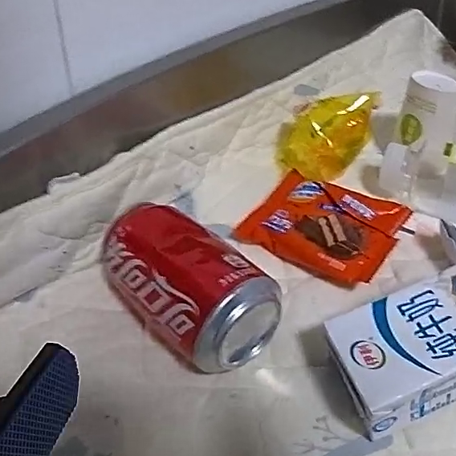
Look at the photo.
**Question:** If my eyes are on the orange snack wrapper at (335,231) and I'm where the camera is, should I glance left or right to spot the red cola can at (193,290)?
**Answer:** Left

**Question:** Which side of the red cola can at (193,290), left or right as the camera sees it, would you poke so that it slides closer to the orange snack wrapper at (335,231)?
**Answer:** Left

